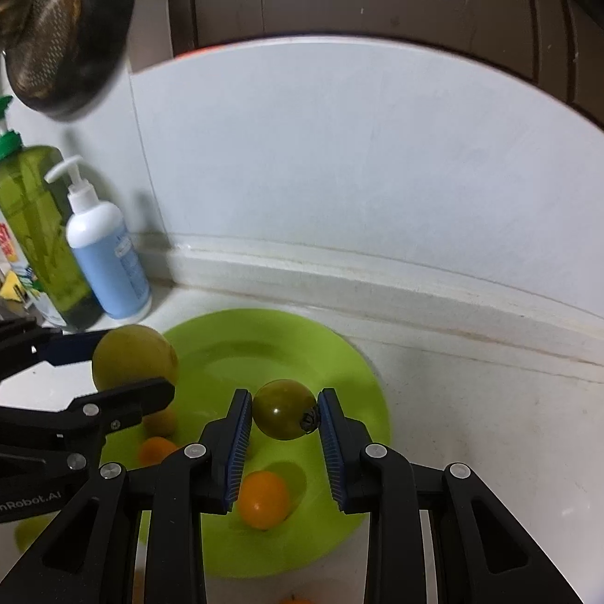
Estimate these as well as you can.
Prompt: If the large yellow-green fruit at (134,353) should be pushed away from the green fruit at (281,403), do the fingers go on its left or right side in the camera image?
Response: right

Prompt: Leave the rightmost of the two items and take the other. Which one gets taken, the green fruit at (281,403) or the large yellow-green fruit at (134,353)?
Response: the large yellow-green fruit

